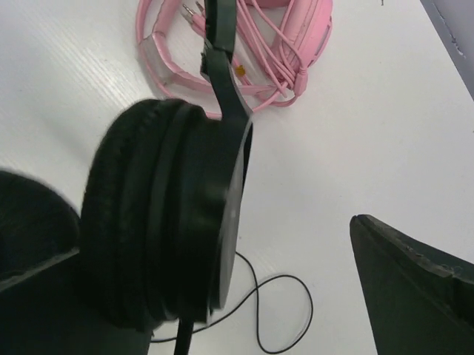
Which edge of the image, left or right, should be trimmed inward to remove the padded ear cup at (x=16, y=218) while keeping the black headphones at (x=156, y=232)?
left
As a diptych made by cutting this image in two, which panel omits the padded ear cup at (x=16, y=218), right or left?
right
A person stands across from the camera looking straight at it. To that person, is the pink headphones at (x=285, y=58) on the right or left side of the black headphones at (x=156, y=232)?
left
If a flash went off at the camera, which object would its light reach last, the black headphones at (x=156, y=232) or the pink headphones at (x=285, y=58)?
the pink headphones
